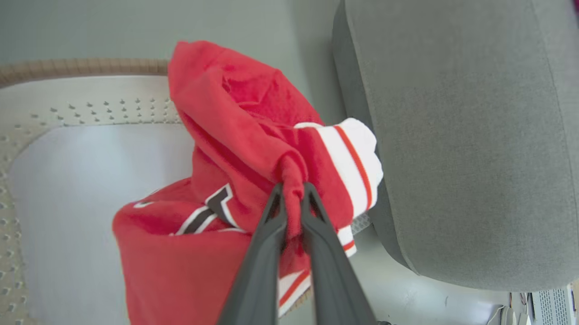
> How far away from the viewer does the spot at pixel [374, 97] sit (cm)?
36.2 cm
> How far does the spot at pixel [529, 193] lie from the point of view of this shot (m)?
0.257 m
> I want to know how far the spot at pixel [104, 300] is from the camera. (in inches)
8.5 in
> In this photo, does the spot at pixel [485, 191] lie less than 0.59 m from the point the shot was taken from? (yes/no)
yes
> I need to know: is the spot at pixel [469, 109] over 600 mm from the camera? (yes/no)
no
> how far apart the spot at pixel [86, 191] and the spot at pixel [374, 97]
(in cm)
40.6 cm
